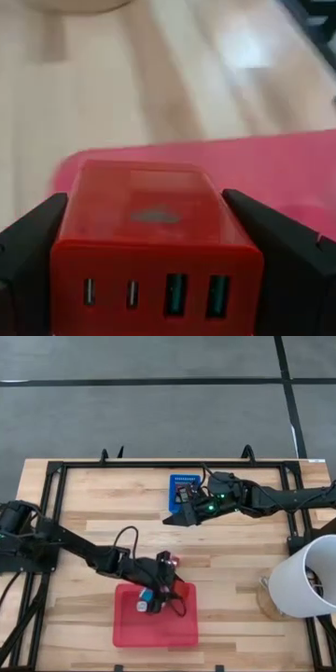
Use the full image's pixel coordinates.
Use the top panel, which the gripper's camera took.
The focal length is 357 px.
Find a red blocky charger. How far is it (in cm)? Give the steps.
Location: (156, 233)
Endpoints: (52, 249), (257, 249)
Span in pixels = 257 - 52 = 205 px
Actual span ≈ 4.1 cm
Depth = focal length * actual span / span in pixels = 357 * 4.1 / 205 = 7.1 cm
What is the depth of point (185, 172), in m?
0.110
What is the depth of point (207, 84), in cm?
29.5
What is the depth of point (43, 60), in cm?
29.3
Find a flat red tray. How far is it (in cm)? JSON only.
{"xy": [333, 192], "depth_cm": 22.0}
